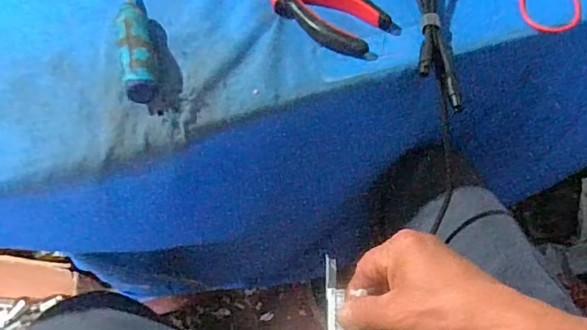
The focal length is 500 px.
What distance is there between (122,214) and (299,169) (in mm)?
221

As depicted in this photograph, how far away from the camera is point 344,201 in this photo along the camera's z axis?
27.62 inches

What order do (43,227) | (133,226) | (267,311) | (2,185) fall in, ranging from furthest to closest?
1. (267,311)
2. (133,226)
3. (43,227)
4. (2,185)

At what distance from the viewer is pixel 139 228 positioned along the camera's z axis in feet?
1.801

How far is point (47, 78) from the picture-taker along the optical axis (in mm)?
467

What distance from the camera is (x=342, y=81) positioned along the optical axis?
439 mm

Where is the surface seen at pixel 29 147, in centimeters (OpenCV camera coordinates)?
(-20.8, -1.2, 43.2)

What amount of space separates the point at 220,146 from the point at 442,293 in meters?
0.345

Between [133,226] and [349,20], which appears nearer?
[349,20]

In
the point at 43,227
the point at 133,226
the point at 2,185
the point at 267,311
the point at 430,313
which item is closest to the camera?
the point at 430,313

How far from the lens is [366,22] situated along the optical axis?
463mm

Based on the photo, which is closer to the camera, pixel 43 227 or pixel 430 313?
pixel 430 313

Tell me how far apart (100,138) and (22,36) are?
14.7 cm

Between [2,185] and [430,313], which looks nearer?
[430,313]

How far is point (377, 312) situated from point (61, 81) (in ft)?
1.087

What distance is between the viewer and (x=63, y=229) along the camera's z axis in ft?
1.616

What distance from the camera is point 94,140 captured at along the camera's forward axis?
42.8cm

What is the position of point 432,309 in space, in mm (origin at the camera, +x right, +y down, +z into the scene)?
(87, 90, 301)

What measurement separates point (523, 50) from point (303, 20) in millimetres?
468

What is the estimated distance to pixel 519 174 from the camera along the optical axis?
84.2 centimetres

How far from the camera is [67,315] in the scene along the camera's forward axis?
0.507 m

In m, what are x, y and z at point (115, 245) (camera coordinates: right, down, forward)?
(-0.184, 0.086, 0.548)

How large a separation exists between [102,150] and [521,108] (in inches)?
25.98
